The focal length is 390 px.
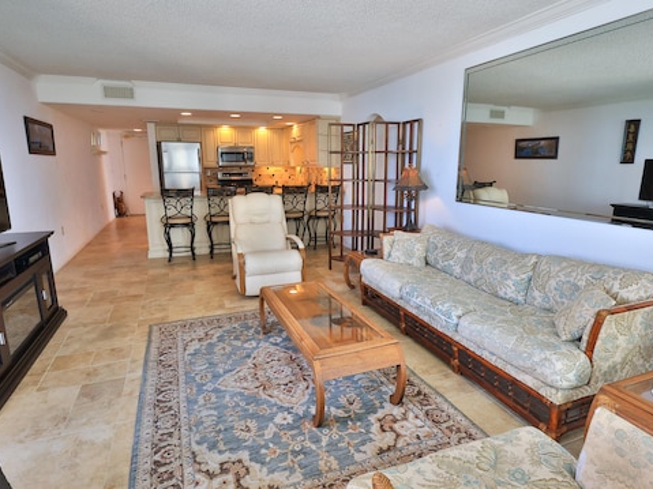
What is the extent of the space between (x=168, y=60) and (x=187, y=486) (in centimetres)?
386

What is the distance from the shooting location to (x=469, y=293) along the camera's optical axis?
114 inches

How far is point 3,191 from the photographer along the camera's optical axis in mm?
2980

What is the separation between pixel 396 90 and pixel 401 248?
225 centimetres

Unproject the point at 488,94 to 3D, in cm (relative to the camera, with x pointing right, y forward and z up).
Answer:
(142, 342, 131)

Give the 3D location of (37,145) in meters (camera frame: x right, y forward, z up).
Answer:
(-3.49, 4.82, 1.20)

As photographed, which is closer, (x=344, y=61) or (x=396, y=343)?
(x=396, y=343)

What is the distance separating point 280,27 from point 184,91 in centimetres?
284

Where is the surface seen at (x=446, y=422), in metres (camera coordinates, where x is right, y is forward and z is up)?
(0.65, 2.13, -0.97)

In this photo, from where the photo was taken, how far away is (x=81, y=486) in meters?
1.74

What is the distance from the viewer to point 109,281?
472 centimetres

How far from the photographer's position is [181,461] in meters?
1.89

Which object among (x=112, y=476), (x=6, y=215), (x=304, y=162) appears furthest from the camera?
(x=304, y=162)

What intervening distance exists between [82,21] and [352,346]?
3.04m

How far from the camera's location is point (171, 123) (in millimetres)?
7463

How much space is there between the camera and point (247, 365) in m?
2.75

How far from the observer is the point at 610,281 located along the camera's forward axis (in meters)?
2.22

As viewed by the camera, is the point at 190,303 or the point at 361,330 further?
the point at 190,303

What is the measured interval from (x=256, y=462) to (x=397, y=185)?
312cm

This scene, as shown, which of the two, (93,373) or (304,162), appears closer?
(93,373)

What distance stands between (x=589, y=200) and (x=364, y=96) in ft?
12.2

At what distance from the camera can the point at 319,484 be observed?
1729 mm

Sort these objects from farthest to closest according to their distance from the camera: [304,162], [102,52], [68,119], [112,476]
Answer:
[304,162] > [68,119] > [102,52] > [112,476]
